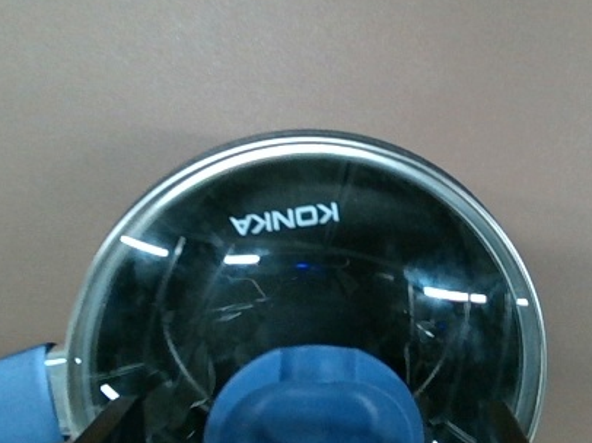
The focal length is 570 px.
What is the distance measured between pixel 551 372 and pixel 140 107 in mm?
254

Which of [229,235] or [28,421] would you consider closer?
[229,235]

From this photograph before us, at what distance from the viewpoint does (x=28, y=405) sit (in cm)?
21.5

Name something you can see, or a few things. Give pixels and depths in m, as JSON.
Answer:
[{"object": "lid", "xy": [317, 264], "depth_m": 0.186}, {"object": "blue knob", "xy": [317, 430], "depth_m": 0.161}]

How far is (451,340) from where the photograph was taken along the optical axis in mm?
194

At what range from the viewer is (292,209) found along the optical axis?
187 millimetres

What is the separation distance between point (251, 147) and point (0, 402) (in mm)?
128

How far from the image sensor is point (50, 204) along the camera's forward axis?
28.9 cm

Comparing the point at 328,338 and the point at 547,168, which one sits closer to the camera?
the point at 328,338

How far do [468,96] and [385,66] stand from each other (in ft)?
0.147

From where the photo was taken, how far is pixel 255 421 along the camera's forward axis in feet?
0.523

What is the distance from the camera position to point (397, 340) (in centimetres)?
18.9

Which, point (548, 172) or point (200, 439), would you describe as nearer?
point (200, 439)

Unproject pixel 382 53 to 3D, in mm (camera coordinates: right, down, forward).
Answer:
(43, -83, 273)

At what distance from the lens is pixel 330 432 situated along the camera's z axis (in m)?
0.161

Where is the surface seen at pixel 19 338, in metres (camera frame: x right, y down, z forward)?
(-0.138, 0.059, 0.300)

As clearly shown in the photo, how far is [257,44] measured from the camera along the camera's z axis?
27.4cm

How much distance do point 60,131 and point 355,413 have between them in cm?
20.4
